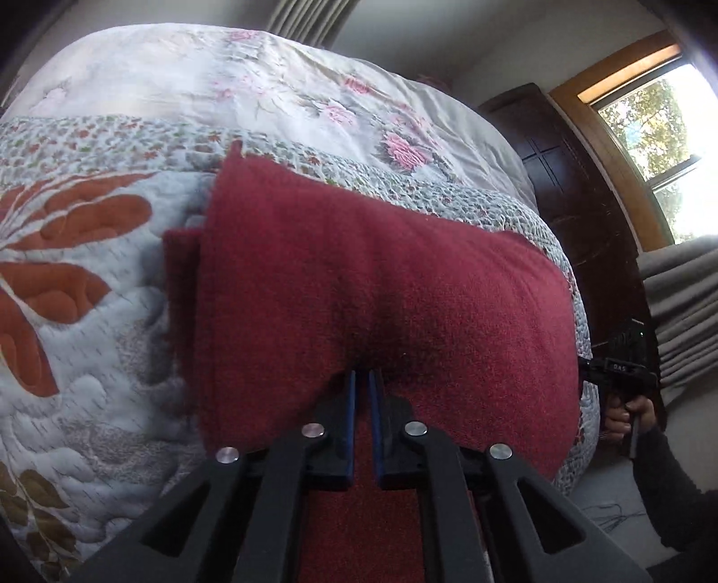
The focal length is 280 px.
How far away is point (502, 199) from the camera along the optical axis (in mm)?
447

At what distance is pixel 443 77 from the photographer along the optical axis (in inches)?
50.68

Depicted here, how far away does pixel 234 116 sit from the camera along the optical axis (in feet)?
1.275

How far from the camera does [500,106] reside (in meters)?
1.027

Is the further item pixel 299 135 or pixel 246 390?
pixel 299 135

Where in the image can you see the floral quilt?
[90, 314]

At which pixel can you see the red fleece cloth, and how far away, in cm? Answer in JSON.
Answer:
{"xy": [381, 278], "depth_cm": 13.3}

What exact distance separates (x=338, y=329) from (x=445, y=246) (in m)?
0.110

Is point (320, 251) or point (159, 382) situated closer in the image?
point (159, 382)

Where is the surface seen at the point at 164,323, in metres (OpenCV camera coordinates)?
(-0.082, 0.008, 0.095)

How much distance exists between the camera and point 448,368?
138 millimetres

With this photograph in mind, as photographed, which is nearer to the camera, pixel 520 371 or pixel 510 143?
pixel 520 371

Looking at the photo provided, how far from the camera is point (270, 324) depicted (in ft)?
0.345

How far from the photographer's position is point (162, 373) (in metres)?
0.088

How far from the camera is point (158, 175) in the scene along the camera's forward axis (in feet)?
0.389

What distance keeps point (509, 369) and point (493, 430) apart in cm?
4.2

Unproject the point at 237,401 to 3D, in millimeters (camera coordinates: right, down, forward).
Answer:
(-45, 35, 90)

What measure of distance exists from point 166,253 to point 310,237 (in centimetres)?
6.9

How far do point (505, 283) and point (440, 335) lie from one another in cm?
10.2
